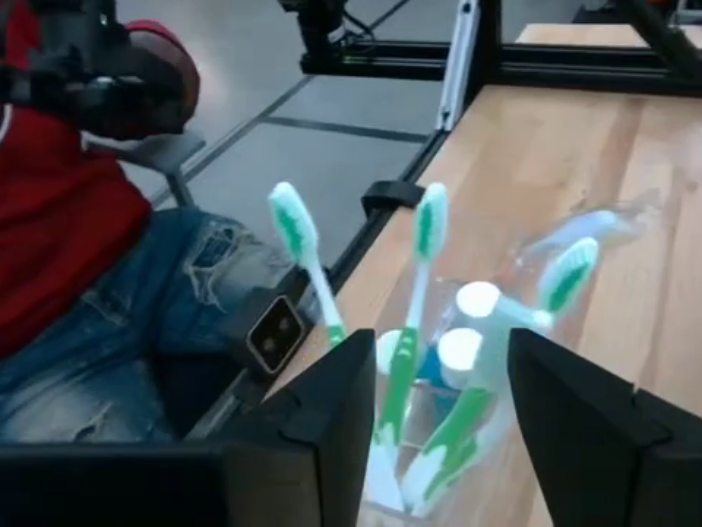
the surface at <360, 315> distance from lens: 36 centimeters
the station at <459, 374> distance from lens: 21 centimeters
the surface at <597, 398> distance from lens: 7 centimeters
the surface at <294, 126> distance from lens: 235 centimeters
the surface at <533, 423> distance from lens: 9 centimeters
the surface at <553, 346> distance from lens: 9 centimeters
